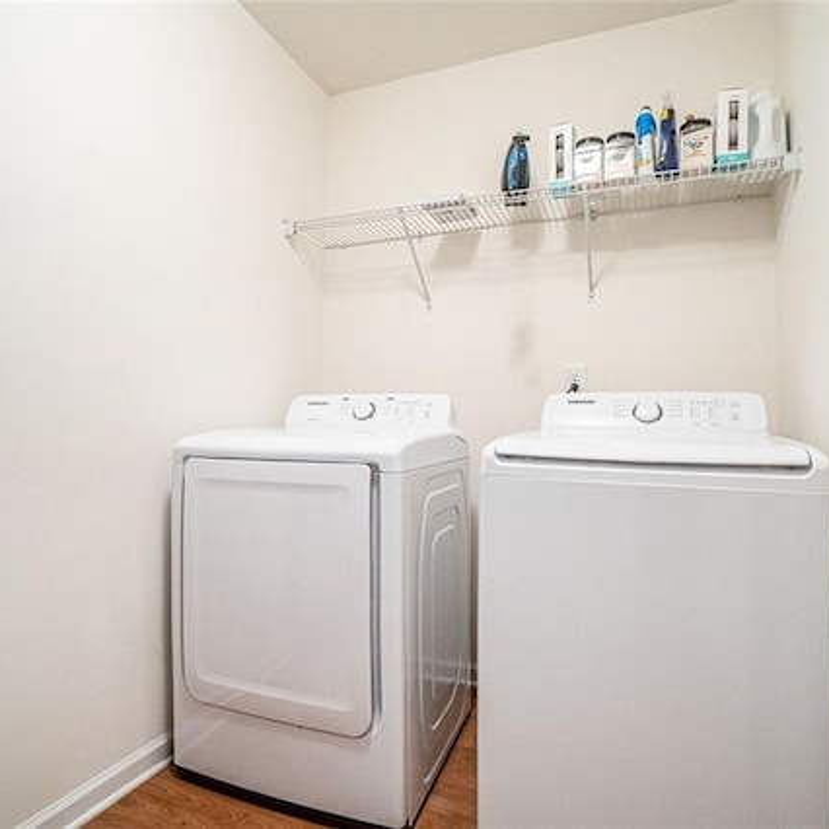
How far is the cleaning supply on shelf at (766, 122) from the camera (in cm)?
150.9
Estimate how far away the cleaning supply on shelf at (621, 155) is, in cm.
165.7
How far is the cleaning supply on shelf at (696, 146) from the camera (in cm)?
157.8
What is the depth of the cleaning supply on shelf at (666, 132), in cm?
162.6
